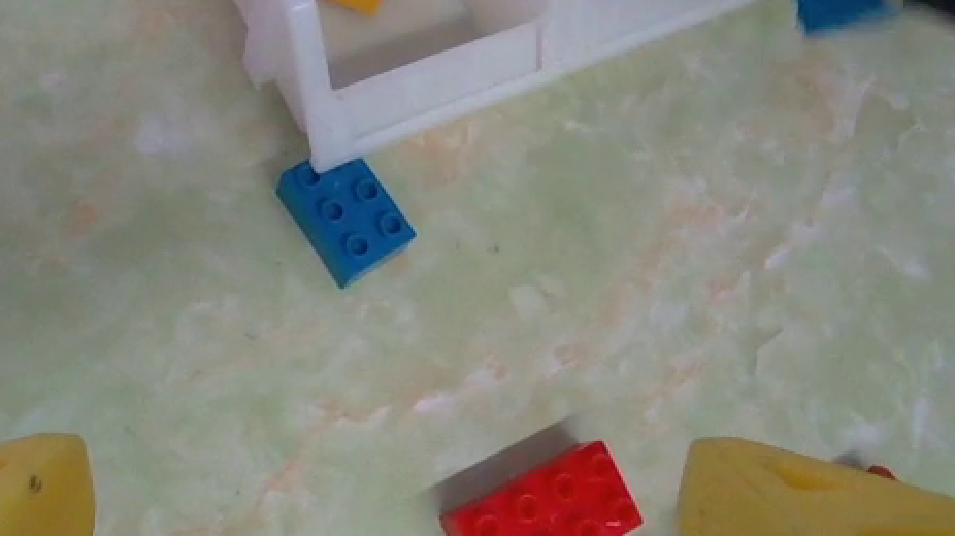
- In its own camera frame, must the tool tip rise or drop to point straight at the red brick at pixel [545, 520]?
- down
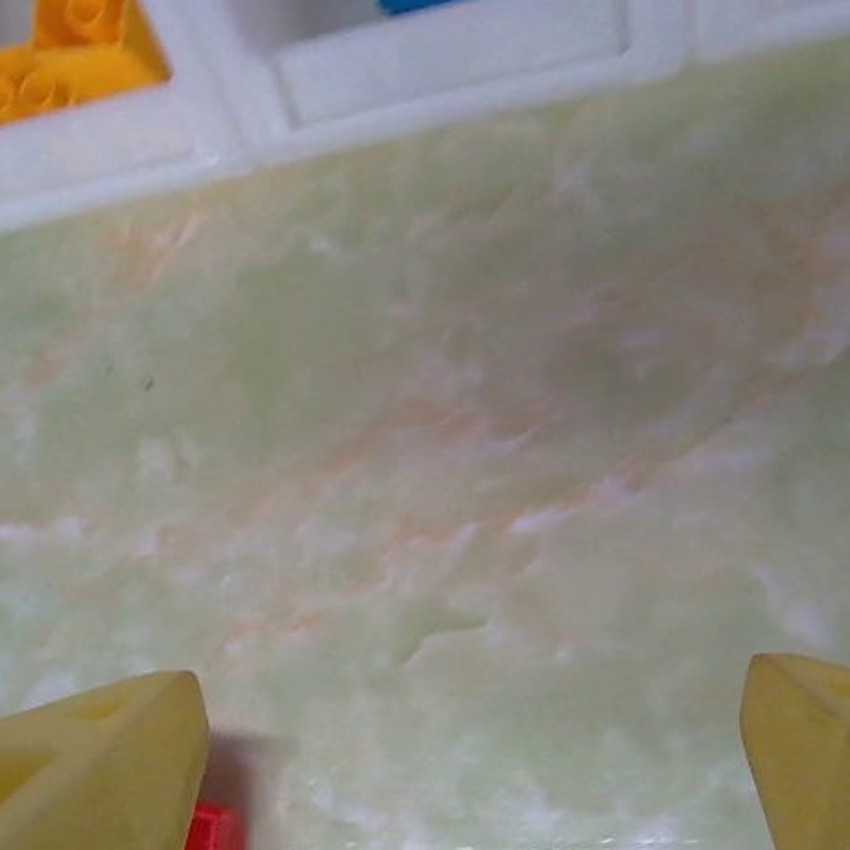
- In its own camera frame, must the tool tip rise or drop to point straight at the tray at pixel [454, 56]?
- up
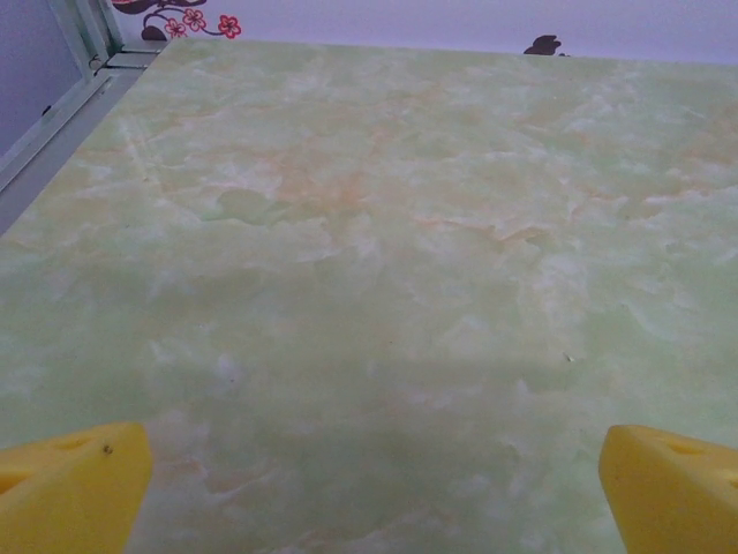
- In its own camera frame, must the tool tip rise or drop to point straight at the metal edge strip at pixel [73, 107]?
- up
